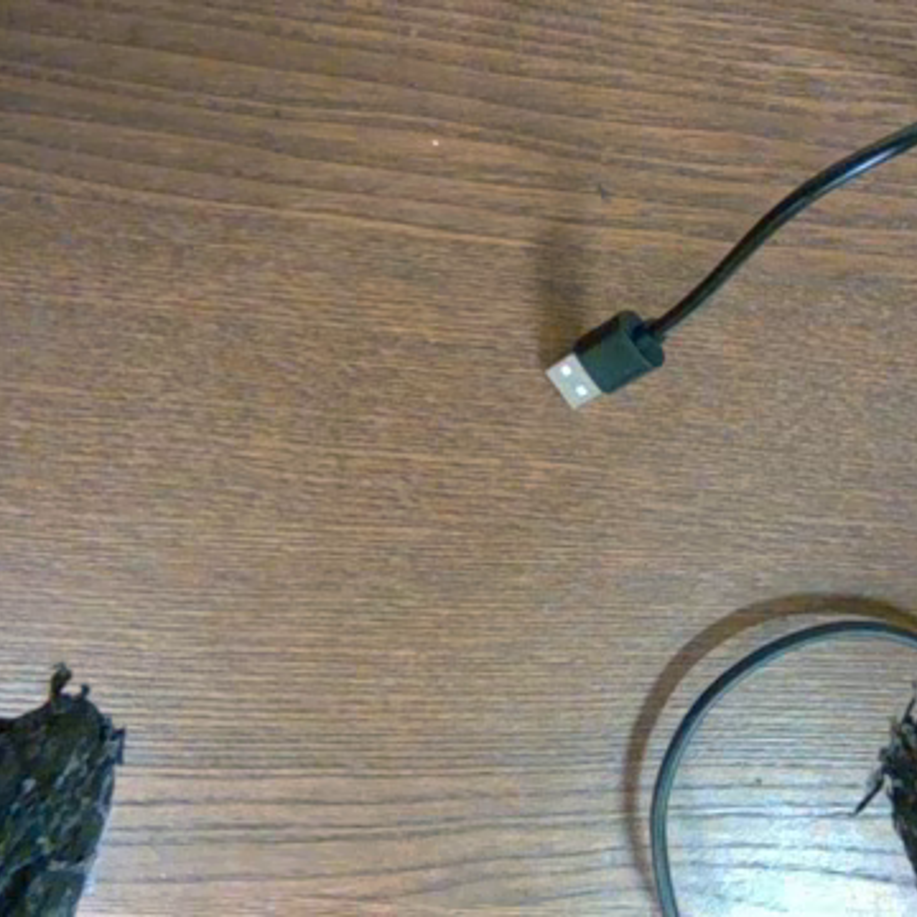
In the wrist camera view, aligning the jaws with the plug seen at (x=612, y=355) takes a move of 2.1 cm right and 1.2 cm up.
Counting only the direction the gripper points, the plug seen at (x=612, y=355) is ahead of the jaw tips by 10.6 cm.
